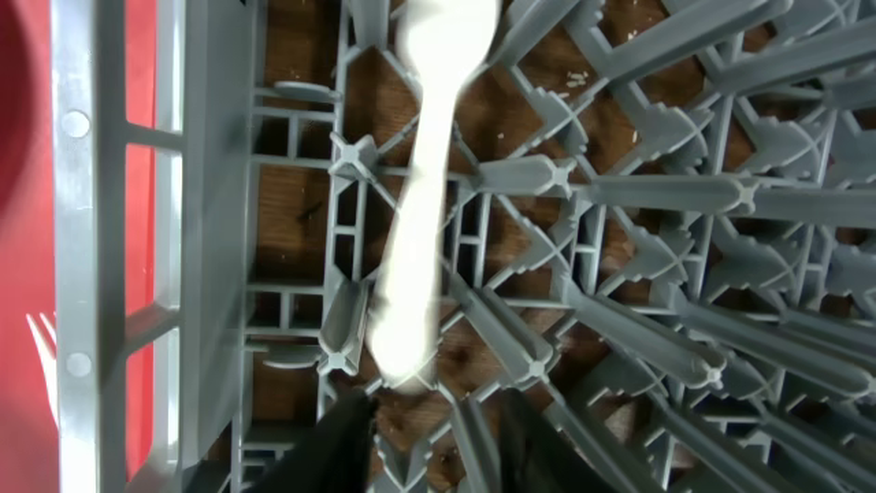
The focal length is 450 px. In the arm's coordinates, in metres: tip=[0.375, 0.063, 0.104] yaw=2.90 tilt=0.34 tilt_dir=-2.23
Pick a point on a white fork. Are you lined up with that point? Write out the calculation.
White fork: at (44, 349)
Spot straight below the gripper: (405, 312)
Gap right in the image ~ -0.153 m
Gap up in the image ~ -0.020 m
Image right, in the arm's axes = (cos(yaw), sin(yaw)) = (cos(2.90), sin(2.90)) = (-0.971, 0.239)
Image up, in the arm's axes = (-sin(yaw), cos(yaw)) = (-0.239, -0.971)
Move = gap right * image right + gap up * image up = -0.153 * (-0.971, 0.239) + (-0.020) * (-0.239, -0.971) = (0.153, -0.017) m
Goal = tip + move = (0.375, 0.063) + (0.153, -0.017) = (0.528, 0.046) m
Length of the move = sqrt(0.153**2 + (-0.017)**2) = 0.154 m
Lined up (within 0.02 m)? 0.154 >= 0.02, so no
